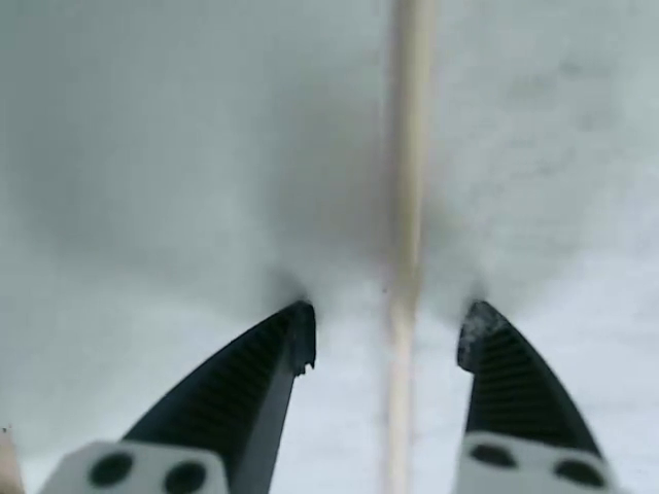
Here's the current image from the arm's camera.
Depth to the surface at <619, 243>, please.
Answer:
128mm
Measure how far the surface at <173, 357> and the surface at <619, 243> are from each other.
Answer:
129mm
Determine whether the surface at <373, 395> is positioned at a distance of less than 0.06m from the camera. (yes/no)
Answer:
no
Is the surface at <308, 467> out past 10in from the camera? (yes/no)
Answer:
no
